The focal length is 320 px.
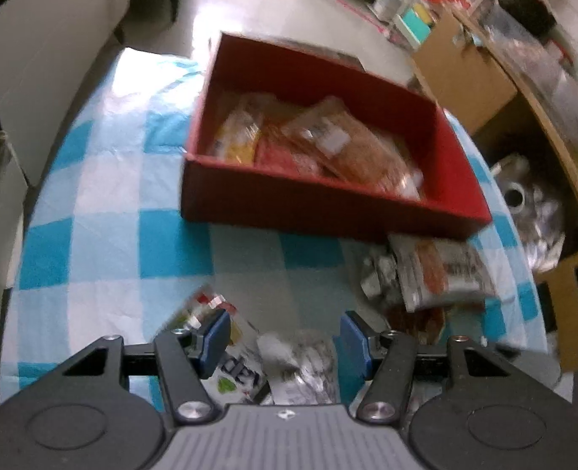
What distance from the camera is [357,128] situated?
303mm

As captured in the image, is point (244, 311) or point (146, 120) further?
point (146, 120)

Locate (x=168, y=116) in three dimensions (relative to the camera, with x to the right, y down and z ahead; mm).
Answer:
(-116, -116, 273)

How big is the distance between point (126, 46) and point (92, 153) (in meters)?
0.676

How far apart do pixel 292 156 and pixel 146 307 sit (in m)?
0.181

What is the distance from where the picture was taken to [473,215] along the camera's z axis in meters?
0.254

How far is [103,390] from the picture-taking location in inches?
2.31

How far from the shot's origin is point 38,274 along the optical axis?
0.179 m

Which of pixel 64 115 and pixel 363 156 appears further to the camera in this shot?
pixel 64 115

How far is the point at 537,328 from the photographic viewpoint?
339mm

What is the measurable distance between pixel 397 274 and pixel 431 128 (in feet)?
0.722

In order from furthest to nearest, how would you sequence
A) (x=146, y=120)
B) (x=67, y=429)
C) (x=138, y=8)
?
(x=138, y=8), (x=146, y=120), (x=67, y=429)

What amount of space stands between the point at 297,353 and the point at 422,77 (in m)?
0.963

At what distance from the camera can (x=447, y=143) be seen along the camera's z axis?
1.084ft

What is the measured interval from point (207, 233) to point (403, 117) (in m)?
0.288

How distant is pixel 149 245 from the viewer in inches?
8.36

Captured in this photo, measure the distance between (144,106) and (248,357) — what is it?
0.824 feet

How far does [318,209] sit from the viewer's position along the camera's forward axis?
0.749 feet

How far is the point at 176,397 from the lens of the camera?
0.062 m

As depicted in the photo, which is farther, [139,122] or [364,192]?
[139,122]

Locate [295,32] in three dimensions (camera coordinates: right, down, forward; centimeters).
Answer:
(2.5, -73.7, 97.2)

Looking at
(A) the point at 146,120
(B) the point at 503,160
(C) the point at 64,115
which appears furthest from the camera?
(B) the point at 503,160

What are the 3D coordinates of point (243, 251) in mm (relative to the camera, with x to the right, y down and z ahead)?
(-34, 12, 237)
